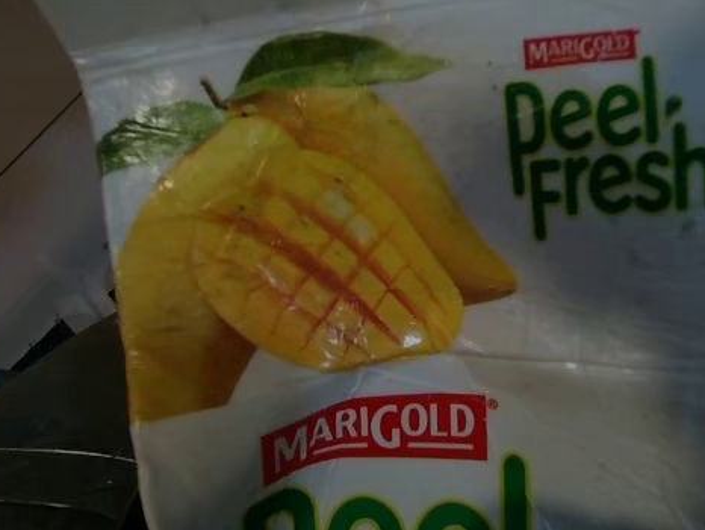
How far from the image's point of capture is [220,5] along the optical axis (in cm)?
7.5

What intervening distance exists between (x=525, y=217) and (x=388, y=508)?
0.036 m

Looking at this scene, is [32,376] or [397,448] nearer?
[397,448]

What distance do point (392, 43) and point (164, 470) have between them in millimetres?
55

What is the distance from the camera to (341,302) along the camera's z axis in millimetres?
76

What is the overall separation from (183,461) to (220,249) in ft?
0.078

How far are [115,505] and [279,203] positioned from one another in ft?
0.123

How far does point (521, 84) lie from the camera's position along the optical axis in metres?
0.066

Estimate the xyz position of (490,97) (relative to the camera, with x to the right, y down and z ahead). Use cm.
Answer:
(1.6, -1.9, 6.7)

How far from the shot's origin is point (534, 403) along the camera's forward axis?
70 millimetres

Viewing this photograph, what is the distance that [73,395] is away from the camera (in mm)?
88

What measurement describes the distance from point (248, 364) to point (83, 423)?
0.026 meters

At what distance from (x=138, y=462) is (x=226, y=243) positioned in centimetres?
2.6

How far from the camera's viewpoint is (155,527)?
69 mm

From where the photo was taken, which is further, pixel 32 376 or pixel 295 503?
pixel 32 376

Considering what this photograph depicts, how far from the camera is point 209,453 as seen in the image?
0.070 meters

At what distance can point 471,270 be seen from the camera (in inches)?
2.83

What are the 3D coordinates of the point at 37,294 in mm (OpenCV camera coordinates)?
(-322, 29, 649)

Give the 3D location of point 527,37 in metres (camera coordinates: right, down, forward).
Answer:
(0.019, -0.025, 0.066)

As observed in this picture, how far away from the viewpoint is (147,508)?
6.9 centimetres
